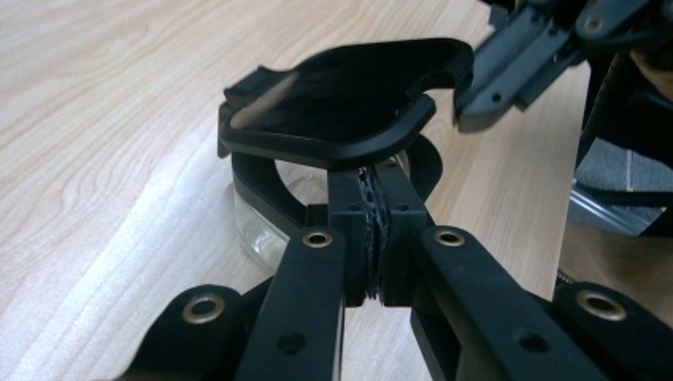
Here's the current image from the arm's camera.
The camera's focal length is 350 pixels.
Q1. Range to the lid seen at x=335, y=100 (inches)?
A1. Roughly 4.8 inches

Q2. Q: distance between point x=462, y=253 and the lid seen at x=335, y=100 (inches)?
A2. Roughly 2.9 inches

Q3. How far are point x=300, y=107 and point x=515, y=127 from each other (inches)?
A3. Roughly 9.7 inches

